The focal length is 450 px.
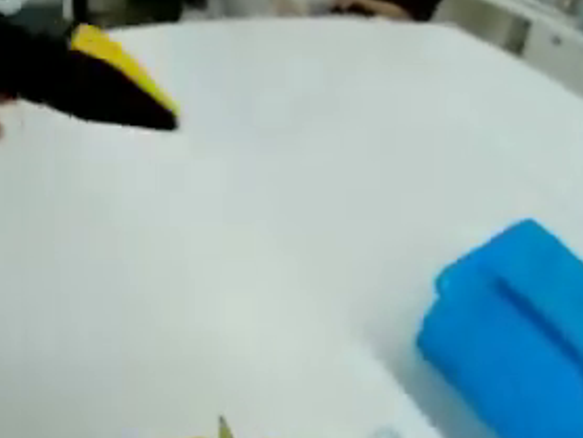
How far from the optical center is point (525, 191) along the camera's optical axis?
43.4 centimetres

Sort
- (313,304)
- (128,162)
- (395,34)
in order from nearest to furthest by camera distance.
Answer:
(313,304)
(128,162)
(395,34)

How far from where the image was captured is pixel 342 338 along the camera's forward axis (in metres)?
0.256

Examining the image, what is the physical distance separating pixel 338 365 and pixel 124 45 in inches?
22.01

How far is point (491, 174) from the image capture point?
1.471ft

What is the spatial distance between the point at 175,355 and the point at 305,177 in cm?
20.2

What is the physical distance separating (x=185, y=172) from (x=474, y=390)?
269 millimetres

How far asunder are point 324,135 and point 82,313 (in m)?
0.298

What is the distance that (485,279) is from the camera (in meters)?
0.286

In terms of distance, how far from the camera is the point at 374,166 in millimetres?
414

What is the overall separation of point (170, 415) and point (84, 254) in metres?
0.128

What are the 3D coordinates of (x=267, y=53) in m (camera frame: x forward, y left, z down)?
(0.622, 0.031, -0.244)

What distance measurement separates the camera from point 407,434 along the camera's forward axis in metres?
0.211

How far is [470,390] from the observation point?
0.226 metres

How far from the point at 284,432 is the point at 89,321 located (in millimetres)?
126

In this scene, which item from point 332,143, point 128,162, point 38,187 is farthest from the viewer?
point 332,143

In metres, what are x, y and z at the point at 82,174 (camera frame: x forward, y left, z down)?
(0.333, 0.169, -0.037)

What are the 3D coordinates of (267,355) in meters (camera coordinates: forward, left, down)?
(0.237, 0.012, 0.075)

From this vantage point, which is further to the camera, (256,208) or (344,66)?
(344,66)

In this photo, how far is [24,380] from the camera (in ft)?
0.628

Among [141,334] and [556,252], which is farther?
[556,252]

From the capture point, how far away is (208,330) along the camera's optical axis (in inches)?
9.59

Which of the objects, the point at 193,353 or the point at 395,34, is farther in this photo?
the point at 395,34
